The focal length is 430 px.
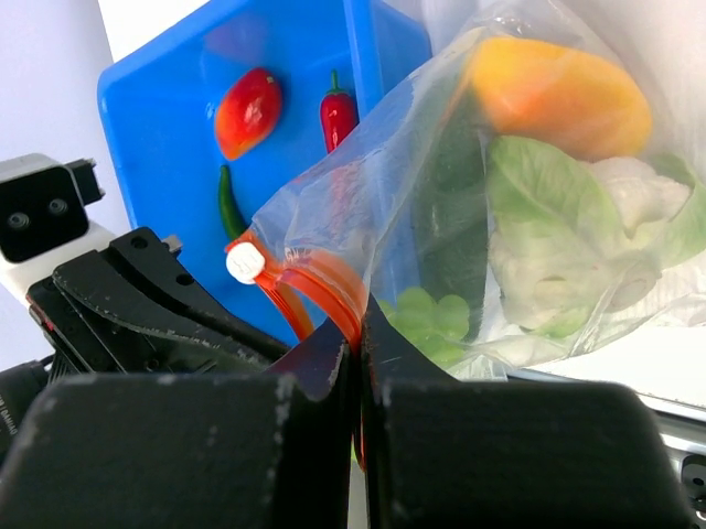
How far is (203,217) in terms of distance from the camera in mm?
567

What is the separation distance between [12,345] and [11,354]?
13 mm

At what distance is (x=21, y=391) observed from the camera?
0.227 meters

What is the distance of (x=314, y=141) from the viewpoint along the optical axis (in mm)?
458

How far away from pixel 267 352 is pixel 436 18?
292 mm

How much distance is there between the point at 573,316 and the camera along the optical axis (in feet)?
1.032

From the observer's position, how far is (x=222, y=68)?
1.486 ft

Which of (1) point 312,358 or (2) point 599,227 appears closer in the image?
(1) point 312,358

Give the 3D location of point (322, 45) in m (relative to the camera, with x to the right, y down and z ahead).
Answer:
(-0.028, -0.199, 0.390)

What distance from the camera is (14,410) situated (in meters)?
0.221

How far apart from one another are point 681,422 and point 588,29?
294mm

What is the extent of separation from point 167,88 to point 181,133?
6.0 centimetres

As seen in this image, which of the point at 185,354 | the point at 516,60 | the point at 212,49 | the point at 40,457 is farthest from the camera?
the point at 212,49

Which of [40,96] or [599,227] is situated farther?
[40,96]

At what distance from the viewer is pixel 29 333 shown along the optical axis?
64.6 centimetres

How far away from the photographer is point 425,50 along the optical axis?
32.8 centimetres

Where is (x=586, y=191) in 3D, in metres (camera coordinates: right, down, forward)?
(0.165, -0.048, 0.293)

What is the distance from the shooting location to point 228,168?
1.880 feet

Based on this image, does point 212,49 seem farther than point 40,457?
Yes

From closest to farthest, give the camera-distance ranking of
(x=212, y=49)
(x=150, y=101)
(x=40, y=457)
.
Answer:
1. (x=40, y=457)
2. (x=212, y=49)
3. (x=150, y=101)

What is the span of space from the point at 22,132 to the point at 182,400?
2.614 ft

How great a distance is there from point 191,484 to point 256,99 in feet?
1.518

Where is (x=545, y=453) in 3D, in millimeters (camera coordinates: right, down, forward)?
(17, 17, 36)
